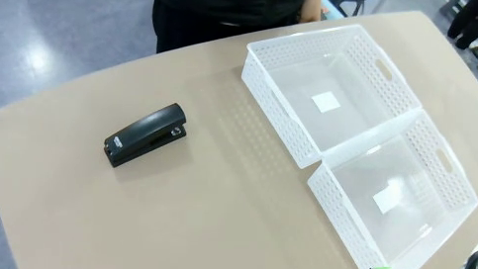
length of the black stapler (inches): 4.6
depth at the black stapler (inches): 18.4
